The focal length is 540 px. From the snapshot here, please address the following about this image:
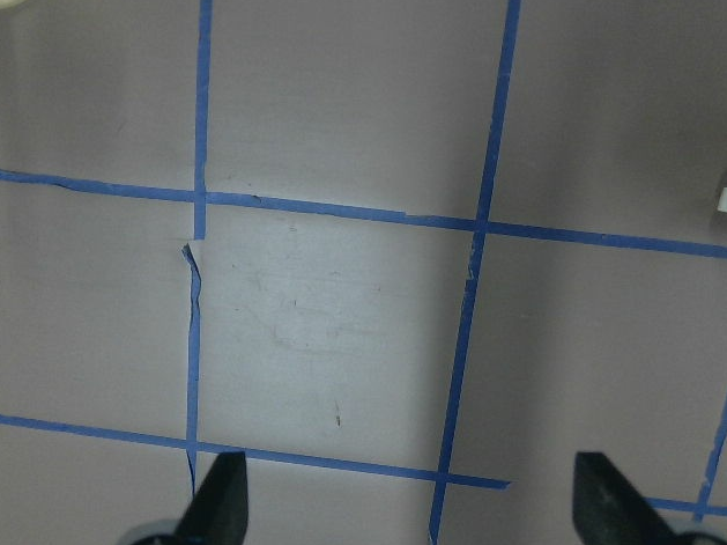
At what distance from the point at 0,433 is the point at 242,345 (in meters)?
0.265

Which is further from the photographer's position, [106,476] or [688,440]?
[106,476]

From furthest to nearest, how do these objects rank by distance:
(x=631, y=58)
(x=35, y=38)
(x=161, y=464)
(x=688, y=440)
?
1. (x=161, y=464)
2. (x=688, y=440)
3. (x=35, y=38)
4. (x=631, y=58)

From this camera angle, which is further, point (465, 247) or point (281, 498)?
point (281, 498)

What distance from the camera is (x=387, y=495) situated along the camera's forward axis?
0.512 meters

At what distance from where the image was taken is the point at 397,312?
1.549 feet

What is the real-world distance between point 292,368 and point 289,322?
0.145ft

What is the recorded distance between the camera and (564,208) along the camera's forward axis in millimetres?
443

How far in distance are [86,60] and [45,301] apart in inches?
8.53

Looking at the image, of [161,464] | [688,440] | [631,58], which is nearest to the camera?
[631,58]

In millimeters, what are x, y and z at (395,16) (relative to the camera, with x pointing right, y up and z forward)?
(25, 200, 420)

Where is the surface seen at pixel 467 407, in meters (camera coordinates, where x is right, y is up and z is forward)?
(0.095, -0.123, 0.487)

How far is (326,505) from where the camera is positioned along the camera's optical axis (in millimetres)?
519

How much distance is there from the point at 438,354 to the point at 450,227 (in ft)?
0.375

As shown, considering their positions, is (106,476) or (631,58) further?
(106,476)

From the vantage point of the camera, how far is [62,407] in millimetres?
515

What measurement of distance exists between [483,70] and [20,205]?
414mm

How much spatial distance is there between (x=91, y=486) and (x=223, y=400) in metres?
0.170

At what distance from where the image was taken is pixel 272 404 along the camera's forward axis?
49.9cm

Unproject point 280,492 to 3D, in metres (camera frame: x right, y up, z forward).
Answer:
(-0.081, -0.213, 0.519)

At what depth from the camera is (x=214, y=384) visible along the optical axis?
1.637 feet

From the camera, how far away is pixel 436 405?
0.489m

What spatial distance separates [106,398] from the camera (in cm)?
51.0
